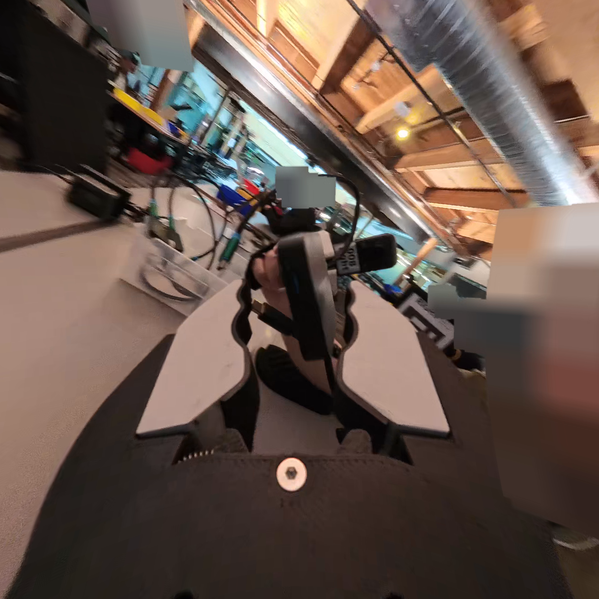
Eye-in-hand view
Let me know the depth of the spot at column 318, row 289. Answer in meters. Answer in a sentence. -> The camera sees the spot at column 318, row 289 at a depth of 0.123 m.
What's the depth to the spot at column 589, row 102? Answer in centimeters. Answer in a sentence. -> The depth of the spot at column 589, row 102 is 193.7 cm.
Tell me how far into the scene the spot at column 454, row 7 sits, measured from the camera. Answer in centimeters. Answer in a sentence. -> Relative to the camera, the spot at column 454, row 7 sits at a depth of 169.9 cm.
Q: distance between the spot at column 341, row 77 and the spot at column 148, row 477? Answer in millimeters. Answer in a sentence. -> Measured in 3D, the distance from the spot at column 341, row 77 to the spot at column 148, row 477 is 6403 mm.
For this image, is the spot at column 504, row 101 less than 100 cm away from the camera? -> No.
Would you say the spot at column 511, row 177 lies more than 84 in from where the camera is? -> Yes.
